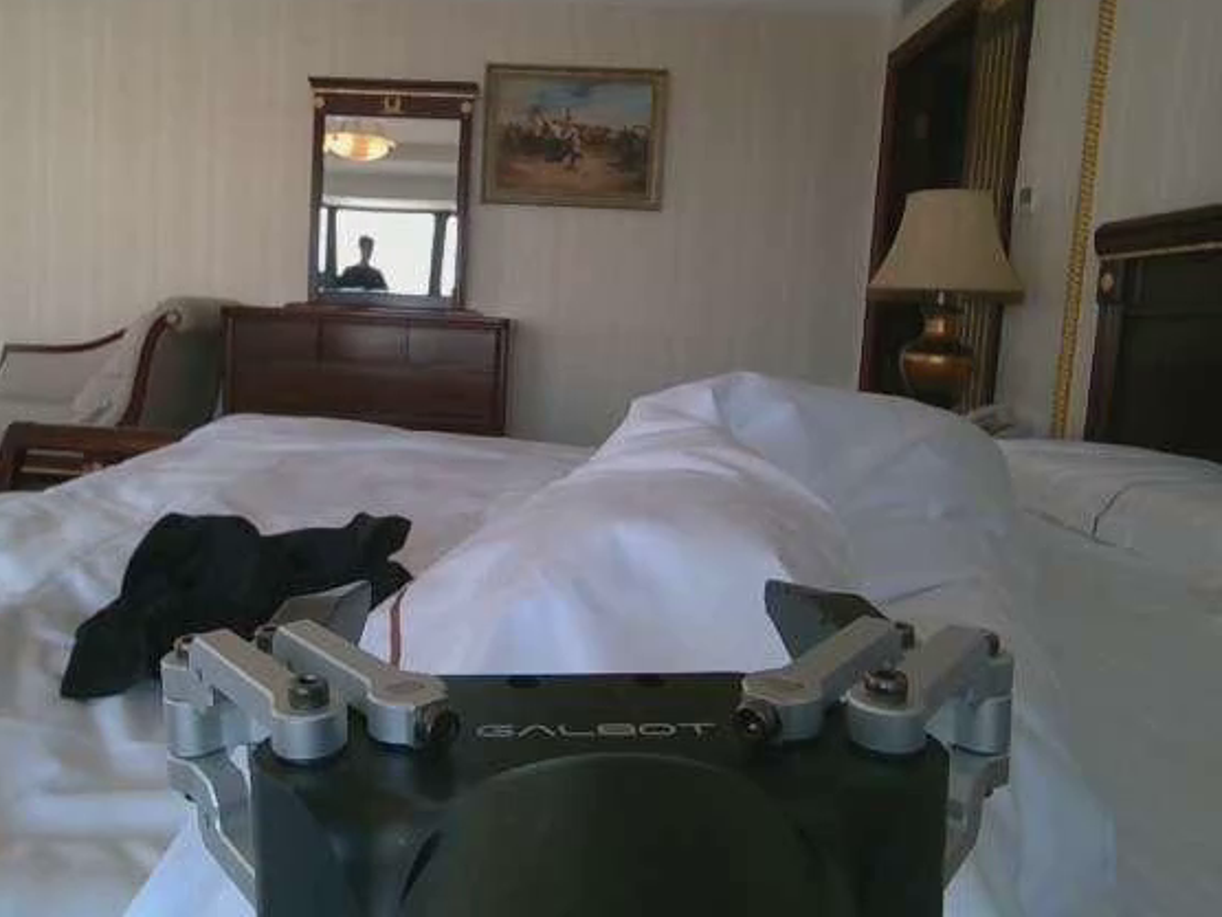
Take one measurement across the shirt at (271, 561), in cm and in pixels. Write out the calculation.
Real size ≈ 28.0 cm
Edge pixels: (81, 625), (406, 517)
Size in pixels = √((406 - 81)² + (625 - 517)²) = 342 px
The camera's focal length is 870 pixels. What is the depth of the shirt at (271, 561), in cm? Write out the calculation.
Depth = focal length × real size / size in pixels = 870 × 28.0 / 342 = 71.2 cm
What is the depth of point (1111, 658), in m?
0.89
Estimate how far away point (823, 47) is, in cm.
367.4
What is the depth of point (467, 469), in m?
1.48
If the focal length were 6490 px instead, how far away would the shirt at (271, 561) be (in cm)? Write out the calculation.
Depth = focal length × real size / size in pixels = 6490 × 28.0 / 342 = 531.3 cm
